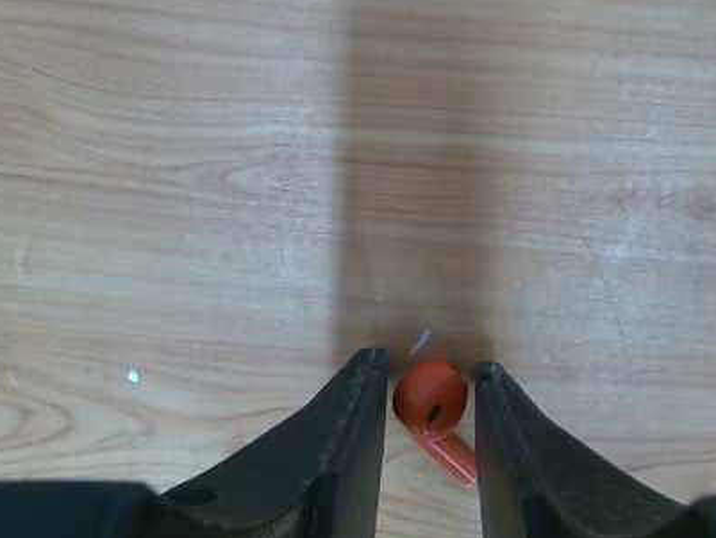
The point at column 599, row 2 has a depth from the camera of 11.7 cm.
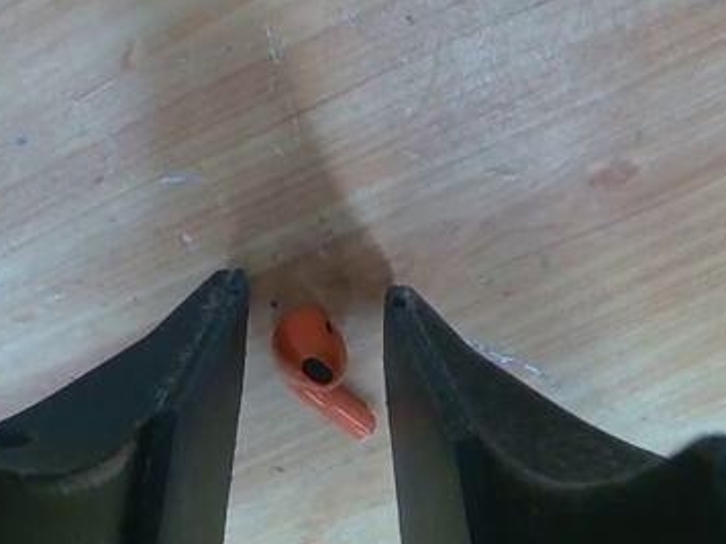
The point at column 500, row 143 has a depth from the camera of 14.6 cm.
